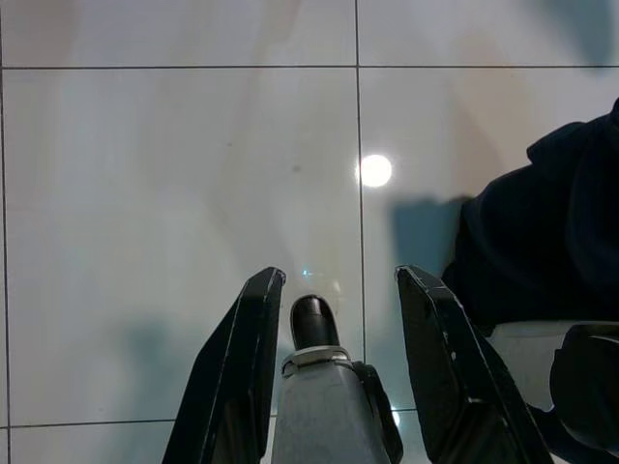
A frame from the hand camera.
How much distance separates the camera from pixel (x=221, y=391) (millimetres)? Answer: 67 millimeters
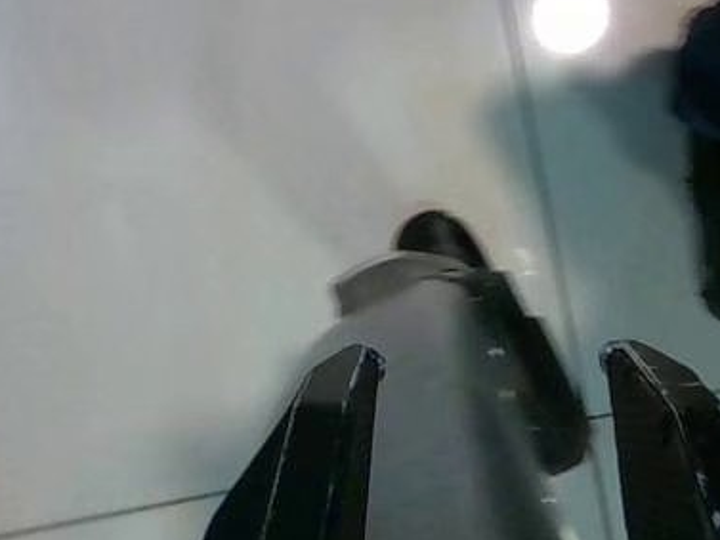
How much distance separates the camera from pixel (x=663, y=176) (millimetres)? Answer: 601 millimeters
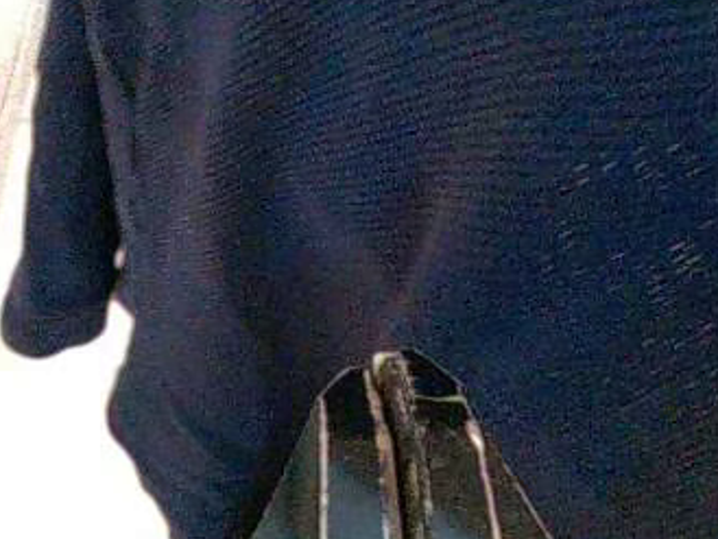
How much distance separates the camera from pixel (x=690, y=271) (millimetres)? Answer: 92 millimeters
